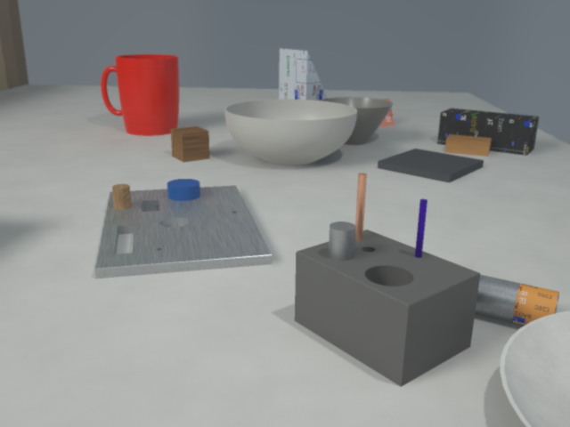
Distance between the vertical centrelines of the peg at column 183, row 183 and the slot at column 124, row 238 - 12.4 centimetres
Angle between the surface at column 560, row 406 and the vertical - 64°
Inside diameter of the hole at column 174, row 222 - 2.6 centimetres
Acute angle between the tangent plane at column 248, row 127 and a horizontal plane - 83°
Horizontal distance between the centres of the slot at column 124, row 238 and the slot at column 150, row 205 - 8.7 centimetres
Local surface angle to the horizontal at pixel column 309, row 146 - 58°
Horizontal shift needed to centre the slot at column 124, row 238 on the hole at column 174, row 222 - 5.3 centimetres
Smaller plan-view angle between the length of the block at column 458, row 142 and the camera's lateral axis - 22°
